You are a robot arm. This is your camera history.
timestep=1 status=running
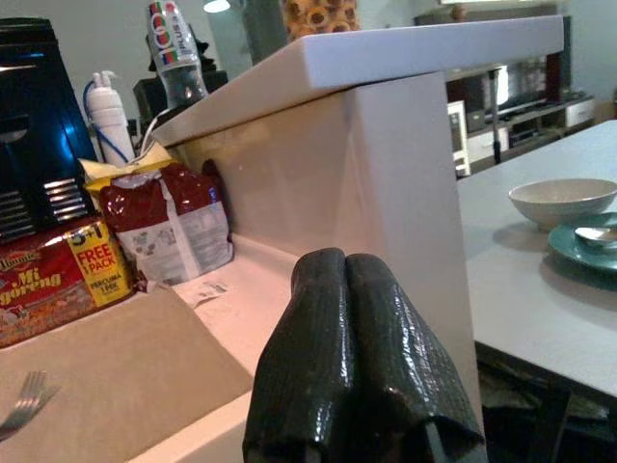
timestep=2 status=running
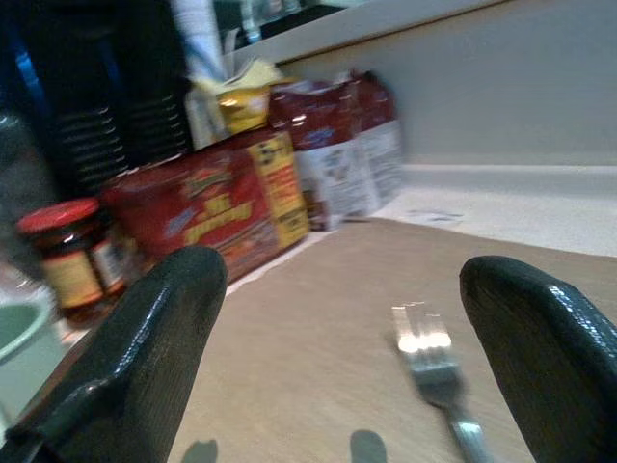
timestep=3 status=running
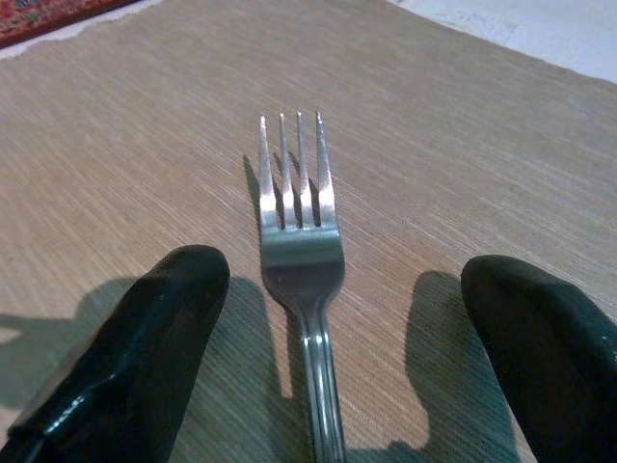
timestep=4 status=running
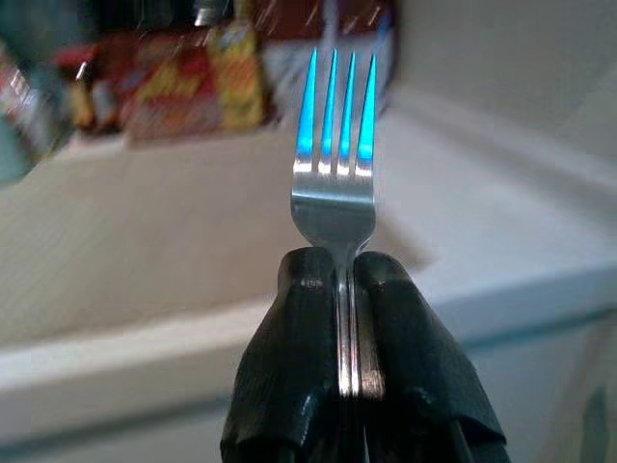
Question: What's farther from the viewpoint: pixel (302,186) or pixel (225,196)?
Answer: pixel (225,196)

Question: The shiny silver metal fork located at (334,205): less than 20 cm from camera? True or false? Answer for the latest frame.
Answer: true

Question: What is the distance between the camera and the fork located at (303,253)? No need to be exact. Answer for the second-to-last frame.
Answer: about 12 cm

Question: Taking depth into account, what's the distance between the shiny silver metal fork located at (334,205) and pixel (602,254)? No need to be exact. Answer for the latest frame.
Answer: about 19 cm

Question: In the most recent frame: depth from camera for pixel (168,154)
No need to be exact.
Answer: about 45 cm

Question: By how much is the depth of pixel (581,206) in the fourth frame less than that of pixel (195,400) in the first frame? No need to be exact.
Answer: 6 cm

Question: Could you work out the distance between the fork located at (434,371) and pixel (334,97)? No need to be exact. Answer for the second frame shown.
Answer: about 31 cm

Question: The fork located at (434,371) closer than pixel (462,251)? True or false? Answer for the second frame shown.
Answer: true

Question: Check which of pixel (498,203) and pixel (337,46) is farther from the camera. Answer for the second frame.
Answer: pixel (337,46)

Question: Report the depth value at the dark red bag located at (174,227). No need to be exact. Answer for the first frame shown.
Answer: about 56 cm

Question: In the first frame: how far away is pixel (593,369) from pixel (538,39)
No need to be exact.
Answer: about 32 cm

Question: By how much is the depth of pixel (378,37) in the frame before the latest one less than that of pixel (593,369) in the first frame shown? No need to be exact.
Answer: 13 cm

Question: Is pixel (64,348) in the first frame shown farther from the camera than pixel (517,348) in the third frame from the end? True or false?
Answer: true

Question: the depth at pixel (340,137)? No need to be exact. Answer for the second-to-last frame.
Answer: about 16 cm

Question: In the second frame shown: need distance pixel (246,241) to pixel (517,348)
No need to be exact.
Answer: about 33 cm

